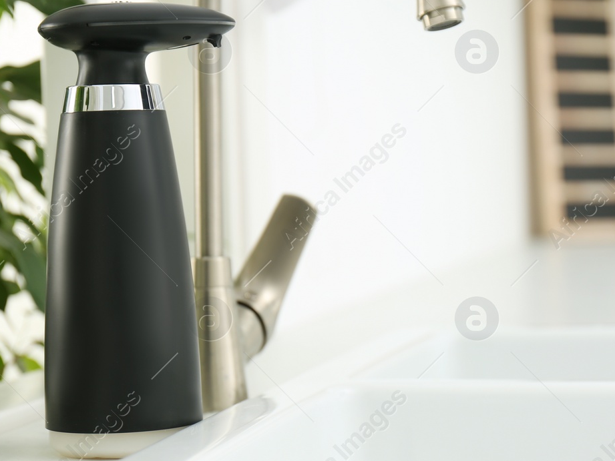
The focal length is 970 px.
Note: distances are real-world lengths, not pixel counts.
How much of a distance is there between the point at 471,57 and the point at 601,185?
113 cm

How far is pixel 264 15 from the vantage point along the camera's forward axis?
1.51m

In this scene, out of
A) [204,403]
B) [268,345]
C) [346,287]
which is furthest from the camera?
[346,287]

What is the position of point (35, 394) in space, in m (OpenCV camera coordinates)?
(-0.21, 0.13, 0.78)

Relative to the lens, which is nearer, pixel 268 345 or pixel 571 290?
pixel 268 345

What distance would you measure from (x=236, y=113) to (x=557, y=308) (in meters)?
0.55

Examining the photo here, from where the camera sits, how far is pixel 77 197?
0.53 metres

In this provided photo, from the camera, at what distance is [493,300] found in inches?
59.7

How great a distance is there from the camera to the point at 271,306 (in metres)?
0.75

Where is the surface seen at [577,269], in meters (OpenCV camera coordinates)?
(0.60, 0.09, 2.13)

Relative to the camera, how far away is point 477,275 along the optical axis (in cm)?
208

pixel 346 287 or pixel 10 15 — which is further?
pixel 346 287

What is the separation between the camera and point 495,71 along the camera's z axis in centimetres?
320

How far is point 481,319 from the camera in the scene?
48.8 inches

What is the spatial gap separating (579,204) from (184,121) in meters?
2.72

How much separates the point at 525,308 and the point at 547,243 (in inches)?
80.6

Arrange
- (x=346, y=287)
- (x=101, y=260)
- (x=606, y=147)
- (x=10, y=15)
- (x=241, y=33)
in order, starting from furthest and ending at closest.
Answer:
1. (x=606, y=147)
2. (x=346, y=287)
3. (x=241, y=33)
4. (x=10, y=15)
5. (x=101, y=260)

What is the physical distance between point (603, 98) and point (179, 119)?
2796mm

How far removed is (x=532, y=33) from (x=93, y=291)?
334cm

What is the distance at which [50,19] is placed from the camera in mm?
524

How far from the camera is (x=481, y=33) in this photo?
118 inches

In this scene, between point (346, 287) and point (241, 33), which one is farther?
point (346, 287)

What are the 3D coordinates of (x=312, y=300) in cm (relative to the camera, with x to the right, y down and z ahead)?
(1, 12, 163)
